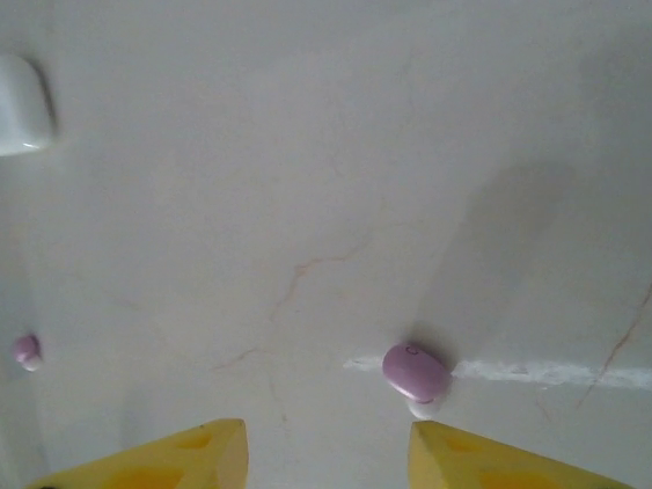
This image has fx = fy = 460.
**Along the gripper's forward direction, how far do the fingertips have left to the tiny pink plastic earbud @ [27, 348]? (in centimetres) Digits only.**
19.6

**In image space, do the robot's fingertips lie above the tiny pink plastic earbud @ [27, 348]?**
no

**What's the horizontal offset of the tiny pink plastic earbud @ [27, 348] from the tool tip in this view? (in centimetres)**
left by 21.5

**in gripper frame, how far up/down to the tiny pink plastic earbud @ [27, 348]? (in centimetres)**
down by 11.9

